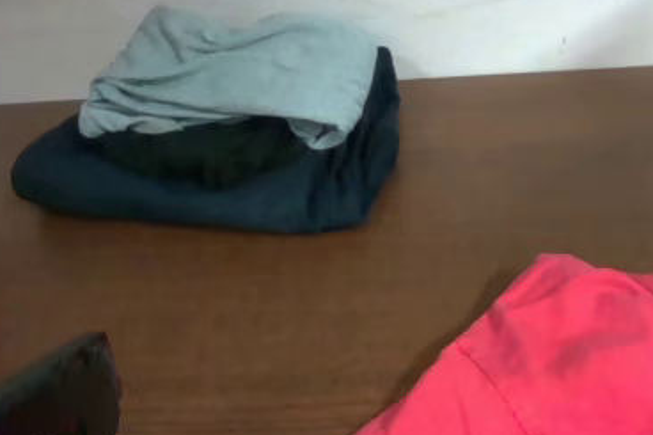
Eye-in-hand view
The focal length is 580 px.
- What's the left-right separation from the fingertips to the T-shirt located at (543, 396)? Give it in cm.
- right by 6.7 cm
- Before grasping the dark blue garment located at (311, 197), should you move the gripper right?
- no
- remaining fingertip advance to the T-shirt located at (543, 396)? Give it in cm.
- 11.8 cm
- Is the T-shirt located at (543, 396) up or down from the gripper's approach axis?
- down
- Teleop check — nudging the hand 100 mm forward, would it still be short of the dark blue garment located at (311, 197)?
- yes
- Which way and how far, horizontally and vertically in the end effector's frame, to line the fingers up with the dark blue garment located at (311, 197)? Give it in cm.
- left by 6.1 cm; down by 12.9 cm
